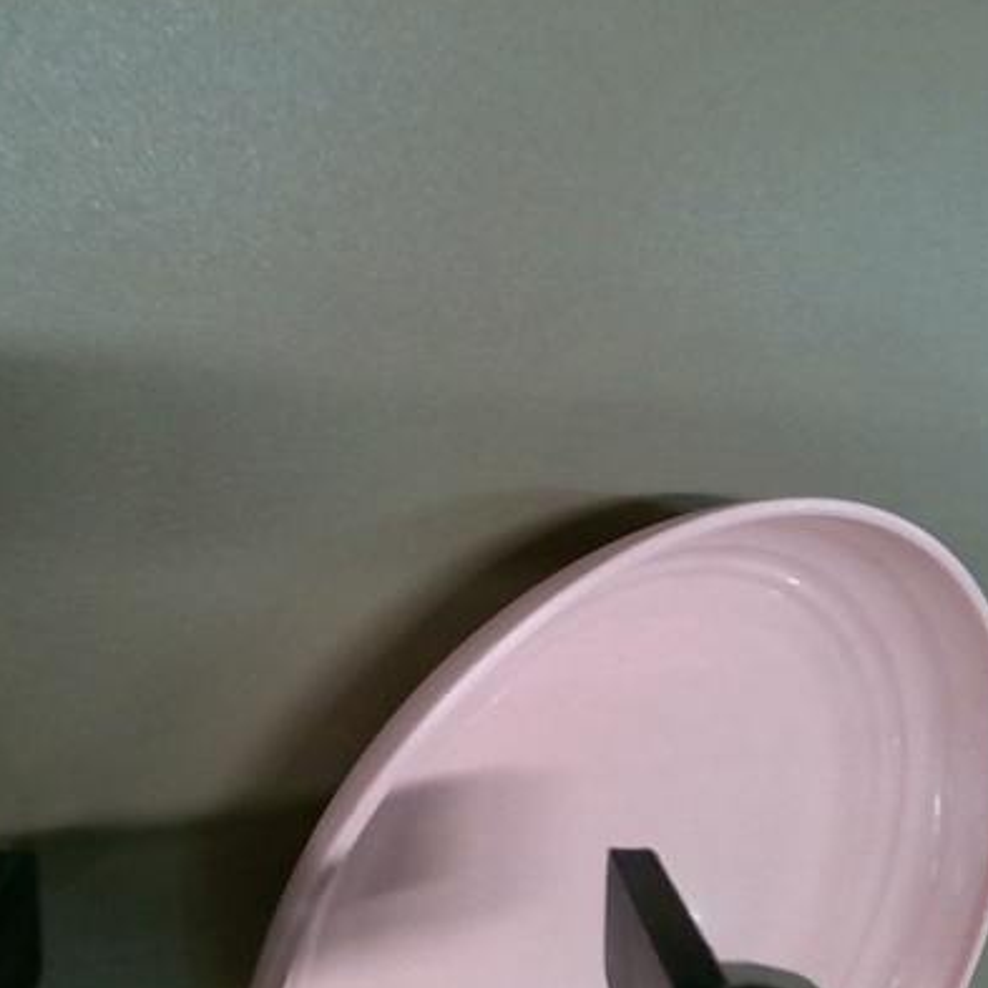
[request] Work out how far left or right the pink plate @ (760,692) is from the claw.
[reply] Roughly 9.3cm right.
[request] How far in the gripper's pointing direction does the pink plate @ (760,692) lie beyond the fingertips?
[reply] 5.1cm along the approach axis.
